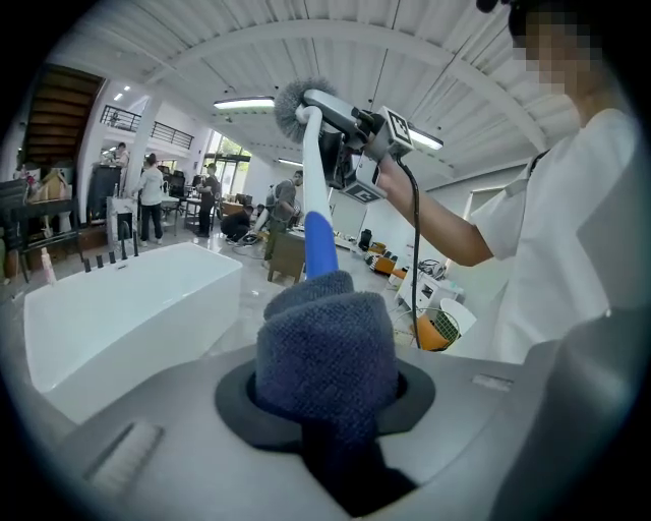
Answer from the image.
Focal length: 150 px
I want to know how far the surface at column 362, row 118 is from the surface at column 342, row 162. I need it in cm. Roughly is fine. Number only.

7

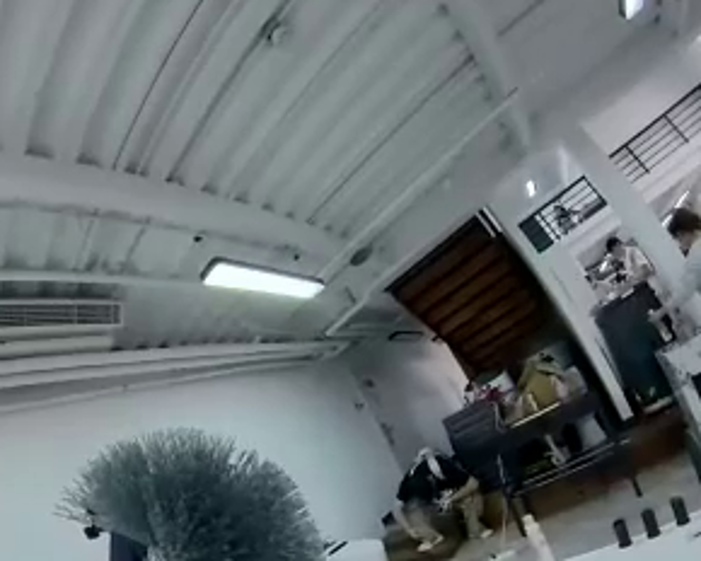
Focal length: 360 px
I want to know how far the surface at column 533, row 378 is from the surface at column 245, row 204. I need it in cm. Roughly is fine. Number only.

254

